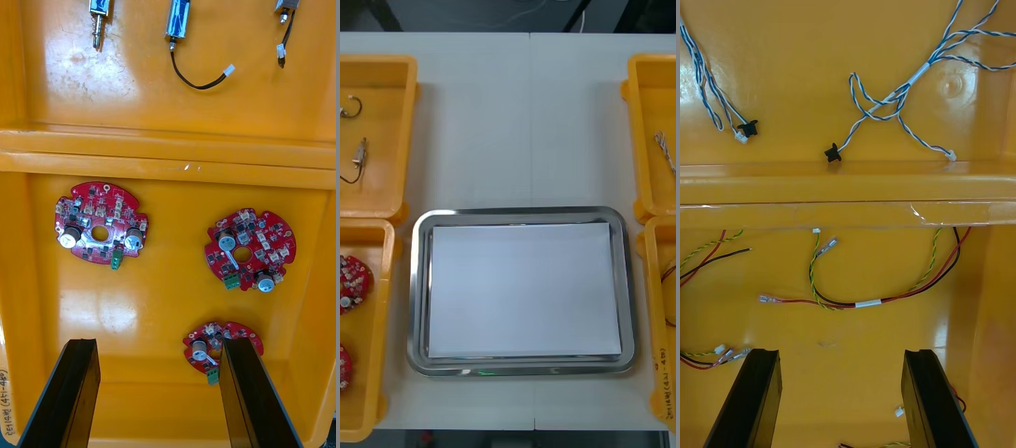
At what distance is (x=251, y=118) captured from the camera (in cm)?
25.5

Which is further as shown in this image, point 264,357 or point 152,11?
point 264,357

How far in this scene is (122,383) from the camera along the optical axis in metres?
0.347

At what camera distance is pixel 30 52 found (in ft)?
0.771

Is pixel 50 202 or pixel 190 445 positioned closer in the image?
pixel 50 202

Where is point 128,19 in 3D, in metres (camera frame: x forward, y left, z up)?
(0.229, 0.028, 0.167)

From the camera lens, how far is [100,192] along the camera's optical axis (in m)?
0.259

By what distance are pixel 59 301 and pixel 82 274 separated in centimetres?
4.6

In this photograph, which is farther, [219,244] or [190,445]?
[190,445]

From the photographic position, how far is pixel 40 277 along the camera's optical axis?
0.986ft

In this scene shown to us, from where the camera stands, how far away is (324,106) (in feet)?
0.830

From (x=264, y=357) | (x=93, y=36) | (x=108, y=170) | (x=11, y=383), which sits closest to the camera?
(x=108, y=170)

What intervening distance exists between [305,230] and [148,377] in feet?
0.851

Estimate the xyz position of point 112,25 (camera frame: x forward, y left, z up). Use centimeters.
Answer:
(23.0, 4.1, 16.3)

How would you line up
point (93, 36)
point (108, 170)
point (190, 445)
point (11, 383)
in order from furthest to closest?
point (190, 445)
point (11, 383)
point (93, 36)
point (108, 170)

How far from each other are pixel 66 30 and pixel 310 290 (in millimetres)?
350

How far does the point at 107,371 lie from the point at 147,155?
28.3 cm

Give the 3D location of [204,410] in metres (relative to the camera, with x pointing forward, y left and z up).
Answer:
(0.325, -0.051, -0.231)

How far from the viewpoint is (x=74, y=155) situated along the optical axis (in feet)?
0.654

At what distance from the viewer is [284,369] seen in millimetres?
345

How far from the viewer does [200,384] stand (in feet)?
1.148

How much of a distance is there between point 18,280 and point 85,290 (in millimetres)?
72

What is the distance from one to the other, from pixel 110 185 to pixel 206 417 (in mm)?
288
